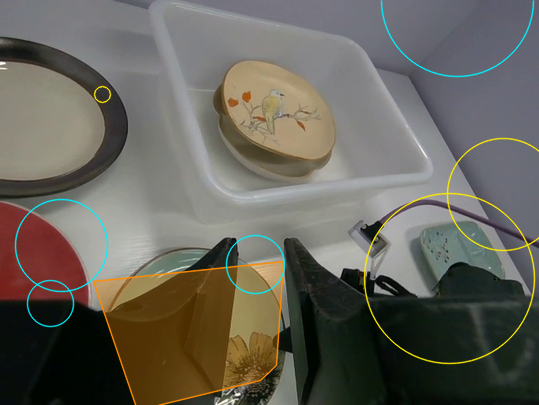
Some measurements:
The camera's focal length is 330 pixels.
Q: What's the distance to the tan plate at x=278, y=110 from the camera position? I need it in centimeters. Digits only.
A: 52.3
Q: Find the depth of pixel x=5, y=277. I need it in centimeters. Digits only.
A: 30.6
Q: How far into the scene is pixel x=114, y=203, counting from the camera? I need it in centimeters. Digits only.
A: 39.2
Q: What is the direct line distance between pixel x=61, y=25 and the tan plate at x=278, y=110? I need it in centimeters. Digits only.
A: 34.4
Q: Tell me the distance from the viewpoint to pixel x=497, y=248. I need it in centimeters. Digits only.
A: 73.7
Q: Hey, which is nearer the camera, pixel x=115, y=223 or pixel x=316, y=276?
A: pixel x=316, y=276
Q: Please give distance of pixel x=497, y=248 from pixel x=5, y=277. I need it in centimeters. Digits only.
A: 87.4
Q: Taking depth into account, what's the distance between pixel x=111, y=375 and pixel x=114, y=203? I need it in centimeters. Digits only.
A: 38.9
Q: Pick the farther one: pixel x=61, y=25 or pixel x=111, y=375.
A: pixel x=61, y=25
